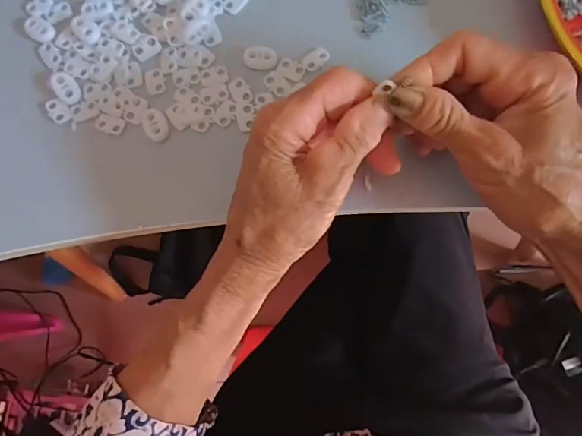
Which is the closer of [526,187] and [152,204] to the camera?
[526,187]

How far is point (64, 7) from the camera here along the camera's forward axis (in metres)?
0.299

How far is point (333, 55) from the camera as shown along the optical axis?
11.14 inches

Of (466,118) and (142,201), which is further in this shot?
(142,201)

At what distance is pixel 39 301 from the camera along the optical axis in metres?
0.920

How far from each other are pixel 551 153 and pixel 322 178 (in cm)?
10.5

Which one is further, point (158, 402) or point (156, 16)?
point (156, 16)

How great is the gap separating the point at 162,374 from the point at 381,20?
259 millimetres

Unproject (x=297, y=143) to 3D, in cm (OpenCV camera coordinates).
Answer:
(0.3, -3.7, 21.2)

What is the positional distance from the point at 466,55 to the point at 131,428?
0.852 ft

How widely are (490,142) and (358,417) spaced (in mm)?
270

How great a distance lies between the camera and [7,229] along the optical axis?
50.8 cm

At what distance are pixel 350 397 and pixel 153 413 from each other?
20.3cm

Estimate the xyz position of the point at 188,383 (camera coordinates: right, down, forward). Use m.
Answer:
(-0.058, 0.094, 0.243)

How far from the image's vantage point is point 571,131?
199 millimetres

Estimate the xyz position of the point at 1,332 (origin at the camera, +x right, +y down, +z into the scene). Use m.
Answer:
(-0.581, 0.229, 0.859)

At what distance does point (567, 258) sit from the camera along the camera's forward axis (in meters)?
0.221

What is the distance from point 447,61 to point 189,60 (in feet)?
0.545

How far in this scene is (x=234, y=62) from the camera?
286 mm

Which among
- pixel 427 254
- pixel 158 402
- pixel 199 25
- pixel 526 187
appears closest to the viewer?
pixel 526 187

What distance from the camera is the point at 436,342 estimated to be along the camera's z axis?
0.381m

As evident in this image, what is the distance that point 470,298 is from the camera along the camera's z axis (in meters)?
0.404

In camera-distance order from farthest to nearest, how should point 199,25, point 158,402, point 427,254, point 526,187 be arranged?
point 427,254
point 199,25
point 158,402
point 526,187
